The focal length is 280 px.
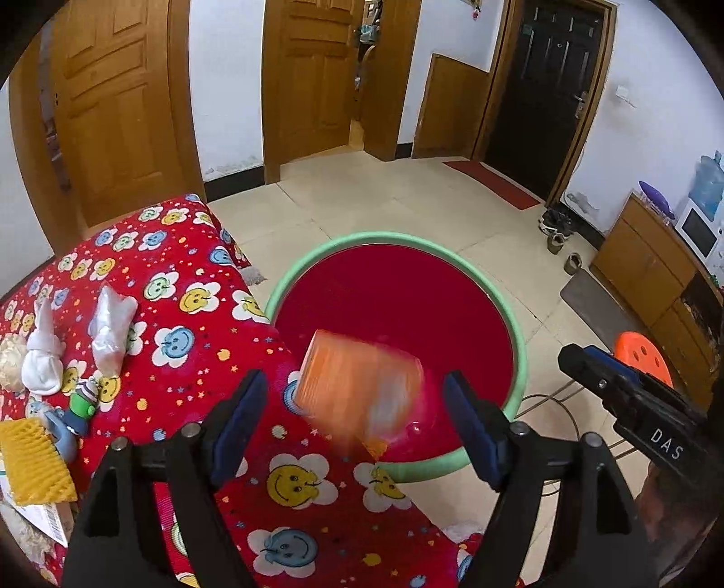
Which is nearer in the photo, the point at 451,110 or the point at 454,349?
the point at 454,349

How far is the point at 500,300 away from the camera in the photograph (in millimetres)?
253

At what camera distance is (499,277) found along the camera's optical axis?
44.53 inches

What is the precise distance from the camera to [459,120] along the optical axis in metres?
1.879

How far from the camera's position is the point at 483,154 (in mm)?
2203

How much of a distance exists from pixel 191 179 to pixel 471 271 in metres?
1.450

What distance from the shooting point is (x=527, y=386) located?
782 mm

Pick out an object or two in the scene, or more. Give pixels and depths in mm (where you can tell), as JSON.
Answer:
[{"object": "red bin", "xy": [516, 348], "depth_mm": 218}, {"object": "orange box", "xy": [357, 382]}]

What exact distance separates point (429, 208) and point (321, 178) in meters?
0.659

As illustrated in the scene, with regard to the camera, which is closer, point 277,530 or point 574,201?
point 277,530

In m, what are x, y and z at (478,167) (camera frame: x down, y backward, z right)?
(-1.174, -2.109, 1.063)

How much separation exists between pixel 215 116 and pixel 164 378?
4.487 ft

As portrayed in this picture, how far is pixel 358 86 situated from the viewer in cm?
173.6

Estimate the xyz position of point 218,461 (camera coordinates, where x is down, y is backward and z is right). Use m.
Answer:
(0.046, -0.062, -0.040)

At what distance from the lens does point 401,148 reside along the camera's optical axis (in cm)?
186.0

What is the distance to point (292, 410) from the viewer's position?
15.6 centimetres

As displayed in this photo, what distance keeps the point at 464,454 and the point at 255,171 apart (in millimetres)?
1588

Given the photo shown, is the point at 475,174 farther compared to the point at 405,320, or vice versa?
the point at 475,174
